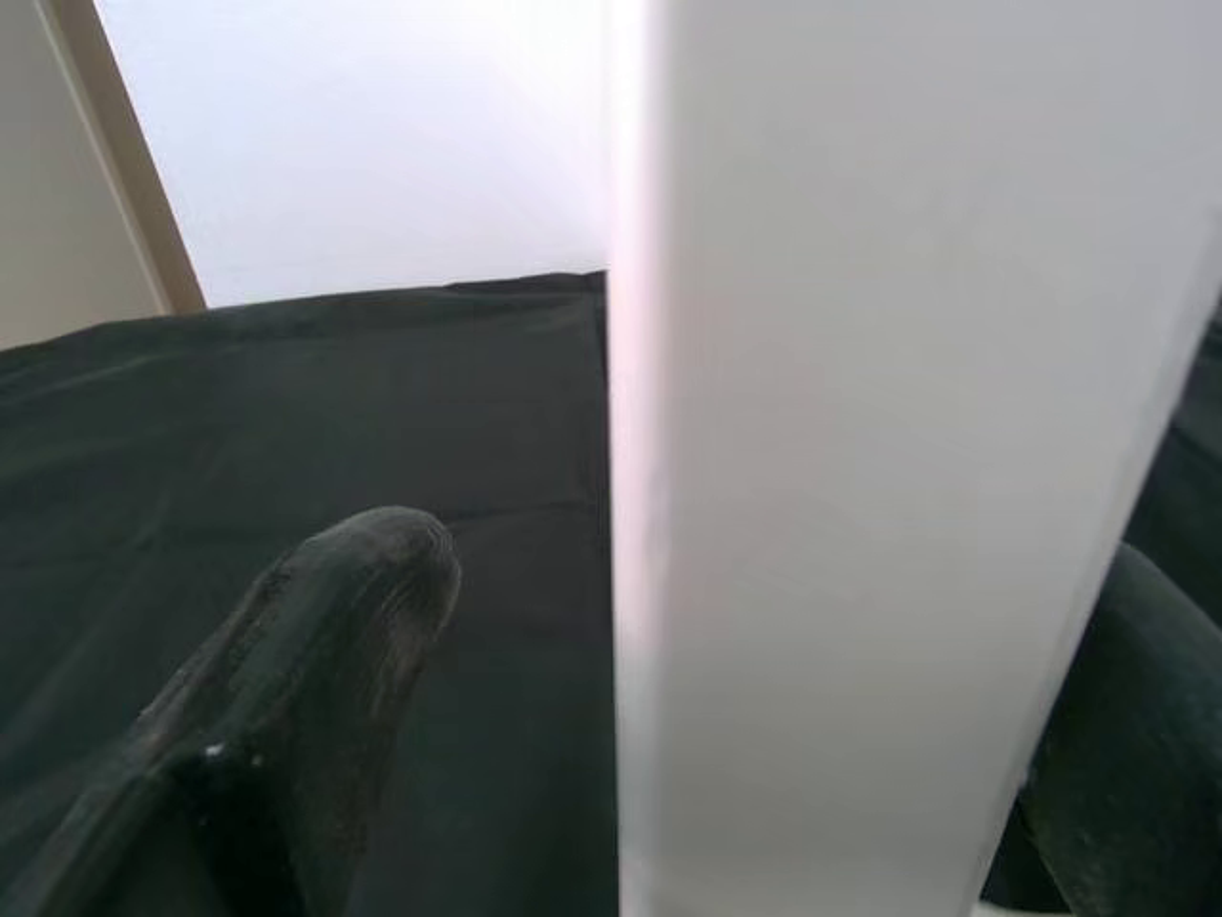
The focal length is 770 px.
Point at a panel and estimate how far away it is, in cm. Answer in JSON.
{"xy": [860, 478], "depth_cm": 6.0}
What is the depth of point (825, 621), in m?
0.065
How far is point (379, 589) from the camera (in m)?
0.075
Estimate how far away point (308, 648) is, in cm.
6.5
